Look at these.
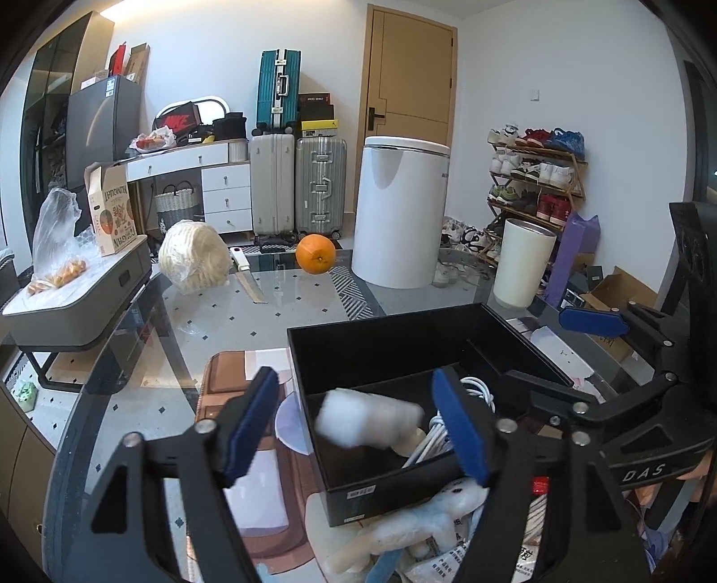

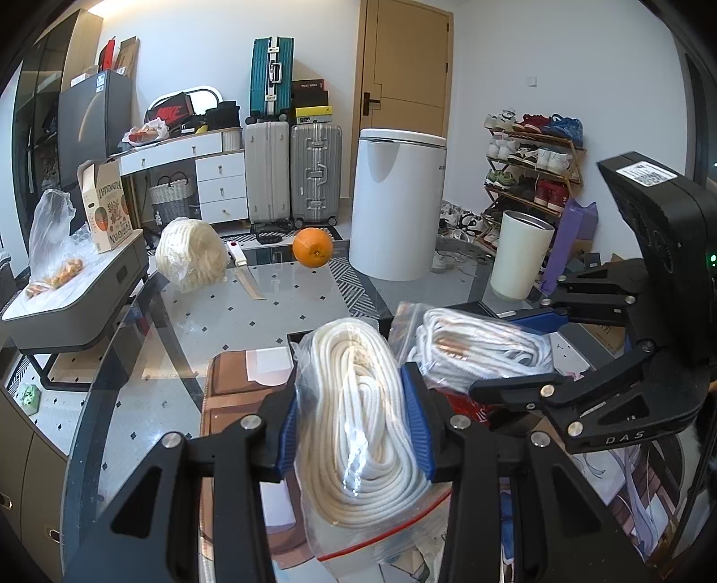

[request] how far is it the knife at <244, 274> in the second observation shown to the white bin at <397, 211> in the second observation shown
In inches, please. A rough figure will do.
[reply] 10 inches
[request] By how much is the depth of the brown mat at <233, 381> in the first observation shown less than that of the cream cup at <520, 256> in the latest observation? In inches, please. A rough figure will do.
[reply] 4 inches
